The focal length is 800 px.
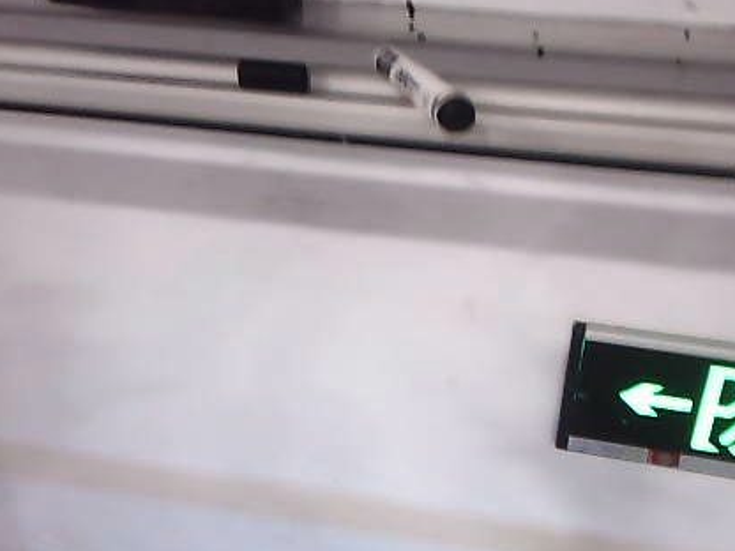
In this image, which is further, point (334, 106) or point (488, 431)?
point (488, 431)

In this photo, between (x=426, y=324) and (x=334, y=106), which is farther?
(x=426, y=324)

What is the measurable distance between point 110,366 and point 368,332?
0.282m

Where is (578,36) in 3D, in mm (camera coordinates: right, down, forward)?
(102, -115, 383)

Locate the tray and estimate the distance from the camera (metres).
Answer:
(725, 128), 0.356 metres

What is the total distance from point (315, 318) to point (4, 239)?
294 millimetres

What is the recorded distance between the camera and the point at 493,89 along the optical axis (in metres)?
0.397

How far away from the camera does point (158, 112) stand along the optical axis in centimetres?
39.0

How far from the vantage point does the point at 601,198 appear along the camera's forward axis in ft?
1.814

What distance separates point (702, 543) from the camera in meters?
0.745

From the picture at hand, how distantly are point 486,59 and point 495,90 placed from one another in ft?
0.057

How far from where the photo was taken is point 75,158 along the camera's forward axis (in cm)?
69.6

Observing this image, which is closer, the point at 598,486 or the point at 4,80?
the point at 4,80

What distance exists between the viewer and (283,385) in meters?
0.771

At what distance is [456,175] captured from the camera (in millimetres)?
582

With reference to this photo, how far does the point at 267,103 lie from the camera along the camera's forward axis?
1.219ft

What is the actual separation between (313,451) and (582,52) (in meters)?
0.536

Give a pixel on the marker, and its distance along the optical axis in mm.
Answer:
(419, 83), 343 mm

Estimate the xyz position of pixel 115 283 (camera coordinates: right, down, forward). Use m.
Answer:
(-0.226, 0.008, 0.759)
